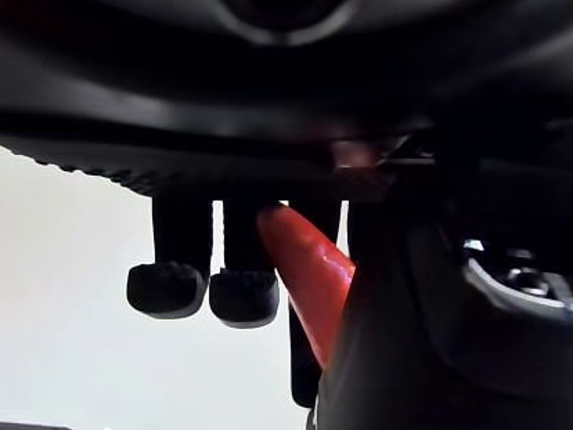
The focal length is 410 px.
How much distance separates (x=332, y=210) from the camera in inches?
4.31

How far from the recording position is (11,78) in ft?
0.168

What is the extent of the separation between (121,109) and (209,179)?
21mm

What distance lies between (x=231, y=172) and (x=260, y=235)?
0.049m

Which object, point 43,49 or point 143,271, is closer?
point 43,49

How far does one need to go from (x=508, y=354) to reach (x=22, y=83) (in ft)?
0.211

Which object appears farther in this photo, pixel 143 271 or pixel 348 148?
pixel 143 271

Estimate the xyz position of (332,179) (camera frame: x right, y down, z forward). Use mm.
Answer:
(7, -5, 67)

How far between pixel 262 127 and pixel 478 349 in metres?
0.038

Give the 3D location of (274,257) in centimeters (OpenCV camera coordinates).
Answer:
(-0.3, 1.0, 9.8)

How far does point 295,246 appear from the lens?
93 millimetres

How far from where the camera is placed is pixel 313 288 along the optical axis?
3.27 inches

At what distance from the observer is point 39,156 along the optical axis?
64mm

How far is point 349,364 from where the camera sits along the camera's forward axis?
0.189ft

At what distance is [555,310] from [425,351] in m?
0.014

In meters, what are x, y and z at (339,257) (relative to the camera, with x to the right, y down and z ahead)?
(0.011, 0.009, 0.087)

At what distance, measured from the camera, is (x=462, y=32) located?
0.046 metres

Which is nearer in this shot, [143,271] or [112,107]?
[112,107]

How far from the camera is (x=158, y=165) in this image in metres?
0.066

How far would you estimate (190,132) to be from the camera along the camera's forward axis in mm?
57
